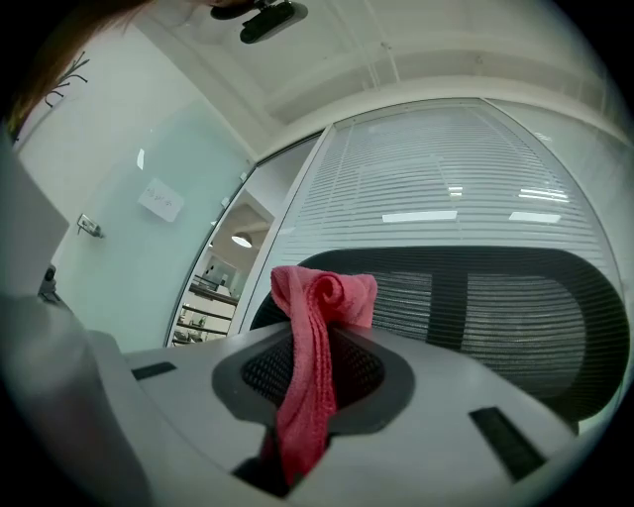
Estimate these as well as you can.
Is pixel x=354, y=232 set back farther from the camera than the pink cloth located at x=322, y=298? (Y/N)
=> Y
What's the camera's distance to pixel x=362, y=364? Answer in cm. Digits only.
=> 6.9
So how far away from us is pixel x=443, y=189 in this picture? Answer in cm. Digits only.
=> 32.2
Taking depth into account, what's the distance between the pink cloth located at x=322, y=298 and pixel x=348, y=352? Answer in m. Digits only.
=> 0.039
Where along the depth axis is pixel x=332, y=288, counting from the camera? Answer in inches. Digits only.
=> 4.0
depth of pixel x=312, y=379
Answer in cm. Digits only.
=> 8.3
